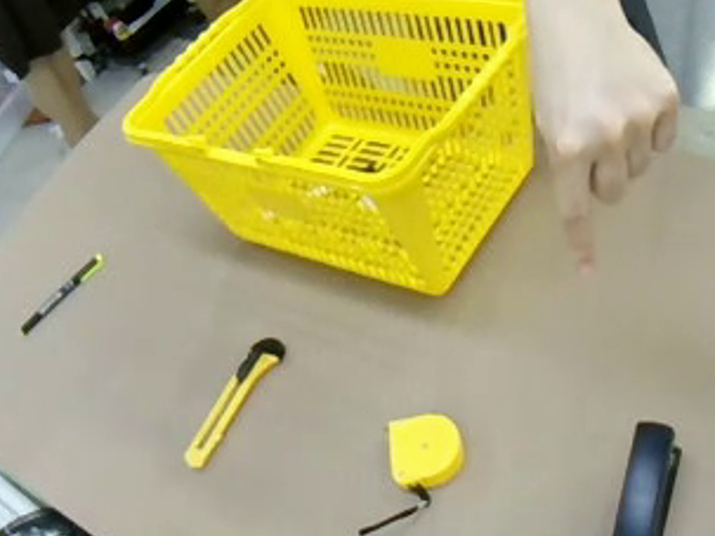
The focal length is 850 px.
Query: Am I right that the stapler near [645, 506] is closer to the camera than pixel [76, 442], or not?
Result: Yep.
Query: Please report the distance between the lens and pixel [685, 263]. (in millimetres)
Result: About 720 millimetres.
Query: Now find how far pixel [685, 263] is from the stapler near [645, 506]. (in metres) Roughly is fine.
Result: About 0.26 metres.
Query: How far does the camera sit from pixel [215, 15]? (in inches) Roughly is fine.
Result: About 95 inches.
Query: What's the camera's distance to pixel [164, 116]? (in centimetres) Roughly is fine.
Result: About 85 centimetres.
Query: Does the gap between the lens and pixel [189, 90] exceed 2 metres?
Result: Nope.
